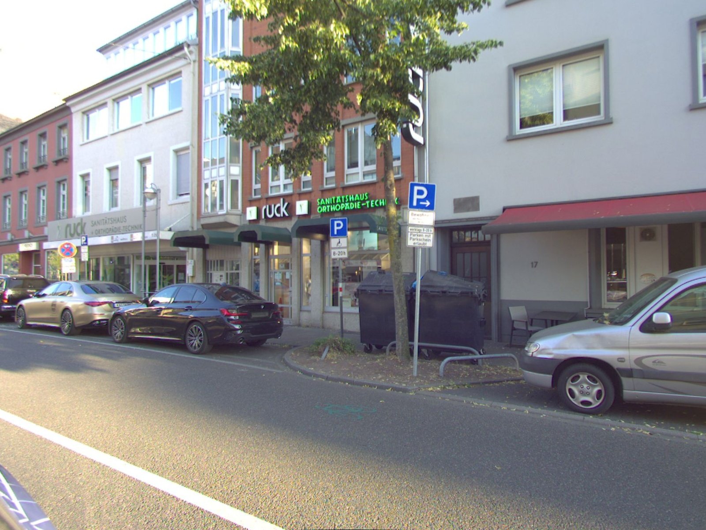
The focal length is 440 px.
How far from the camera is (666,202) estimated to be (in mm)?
7691

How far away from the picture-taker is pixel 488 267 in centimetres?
1052

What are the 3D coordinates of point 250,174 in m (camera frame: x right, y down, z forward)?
(-3.41, -2.91, 14.64)

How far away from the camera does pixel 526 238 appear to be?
32.1 feet

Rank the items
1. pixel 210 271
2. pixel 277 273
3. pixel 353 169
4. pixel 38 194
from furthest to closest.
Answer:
1. pixel 38 194
2. pixel 210 271
3. pixel 277 273
4. pixel 353 169

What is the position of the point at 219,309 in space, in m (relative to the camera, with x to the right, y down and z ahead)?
(-2.59, 0.84, 8.56)

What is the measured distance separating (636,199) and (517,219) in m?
2.20

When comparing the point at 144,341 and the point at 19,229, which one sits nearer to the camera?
the point at 144,341

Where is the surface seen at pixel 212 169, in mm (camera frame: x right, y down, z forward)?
(-4854, -3195, 15161)

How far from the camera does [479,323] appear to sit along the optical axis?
25.5 ft

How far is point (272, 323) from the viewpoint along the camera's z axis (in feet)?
30.4

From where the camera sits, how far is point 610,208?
26.0ft

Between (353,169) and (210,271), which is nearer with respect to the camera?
(353,169)

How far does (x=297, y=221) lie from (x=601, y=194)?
278 inches

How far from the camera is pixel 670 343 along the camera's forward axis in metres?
4.53

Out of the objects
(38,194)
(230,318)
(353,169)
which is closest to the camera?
(230,318)

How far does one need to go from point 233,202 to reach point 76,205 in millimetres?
9609

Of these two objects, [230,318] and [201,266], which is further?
[201,266]

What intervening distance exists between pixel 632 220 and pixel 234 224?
11.4 meters

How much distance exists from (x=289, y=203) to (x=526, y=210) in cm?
708

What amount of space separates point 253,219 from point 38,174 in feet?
55.6

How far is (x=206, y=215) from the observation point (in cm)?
1518

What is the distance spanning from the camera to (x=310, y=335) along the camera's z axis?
11.8m
